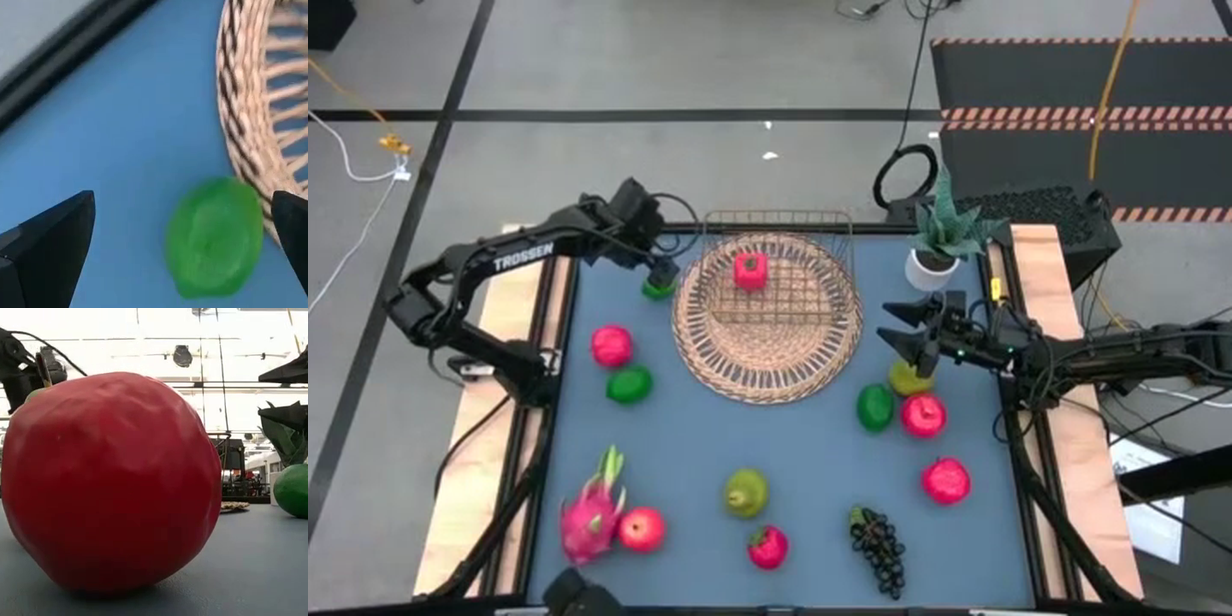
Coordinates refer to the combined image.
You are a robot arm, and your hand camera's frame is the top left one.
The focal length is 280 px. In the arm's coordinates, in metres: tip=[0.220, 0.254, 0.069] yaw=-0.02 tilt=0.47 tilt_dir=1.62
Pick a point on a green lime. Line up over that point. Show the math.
Green lime: pixel (214, 235)
Going straight down, the gripper lands at: (179, 202)
Offset right in the image ≈ 0.018 m
Offset up in the image ≈ -0.018 m
Image right, in the arm's axes = (cos(yaw), sin(yaw)) = (cos(-0.02), sin(-0.02)) = (1.000, -0.020)
Image up, in the arm's axes = (-sin(yaw), cos(yaw)) = (0.020, 1.000)
Move = offset right × image right + offset up × image up = 0.018 × (1.000, -0.020) + (-0.018) × (0.020, 1.000) = (0.018, -0.018) m
Target = tip + move = (0.220, 0.254) + (0.018, -0.018) = (0.238, 0.236) m
Length of the move = √(0.018² + (-0.018)²) = 0.025 m
Lined up before moving (within 0.02 m)? 0.025 ≥ 0.02, so no
